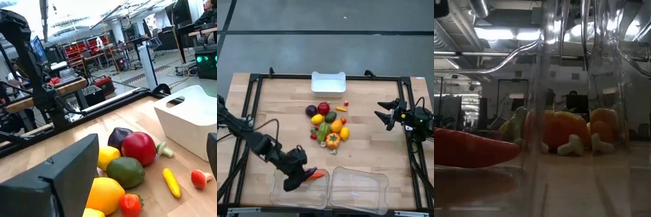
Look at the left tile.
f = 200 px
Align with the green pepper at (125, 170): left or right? left
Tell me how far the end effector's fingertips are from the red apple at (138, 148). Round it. 27 centimeters
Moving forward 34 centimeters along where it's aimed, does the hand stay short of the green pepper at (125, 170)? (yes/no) no
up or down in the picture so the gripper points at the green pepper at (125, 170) down
